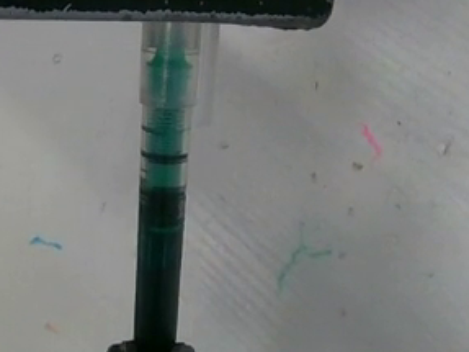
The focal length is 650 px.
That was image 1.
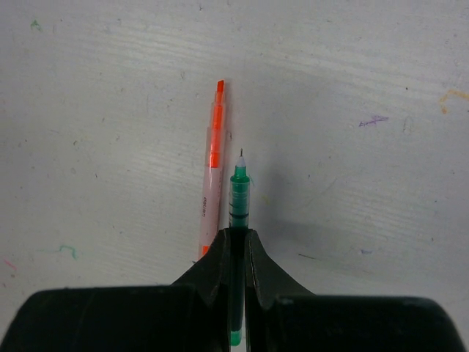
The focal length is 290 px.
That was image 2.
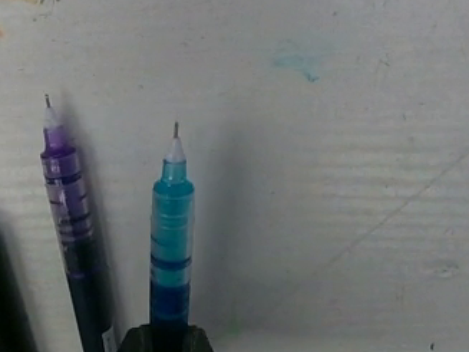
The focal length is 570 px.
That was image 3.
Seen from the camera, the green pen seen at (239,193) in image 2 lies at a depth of 0.130 m.
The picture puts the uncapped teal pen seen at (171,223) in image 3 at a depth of 0.123 m.
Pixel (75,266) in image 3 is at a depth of 0.144 m.
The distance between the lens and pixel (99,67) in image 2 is 0.164 m.
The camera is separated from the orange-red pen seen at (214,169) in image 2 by 0.158 m.
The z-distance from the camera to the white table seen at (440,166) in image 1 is 0.229 m.
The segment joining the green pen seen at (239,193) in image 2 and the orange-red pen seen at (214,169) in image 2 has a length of 0.034 m.
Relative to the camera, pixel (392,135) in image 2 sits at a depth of 0.142 m.
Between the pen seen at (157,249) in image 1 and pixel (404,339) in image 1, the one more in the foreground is the pen seen at (157,249) in image 1.
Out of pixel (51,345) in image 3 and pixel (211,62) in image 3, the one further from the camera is pixel (51,345) in image 3.
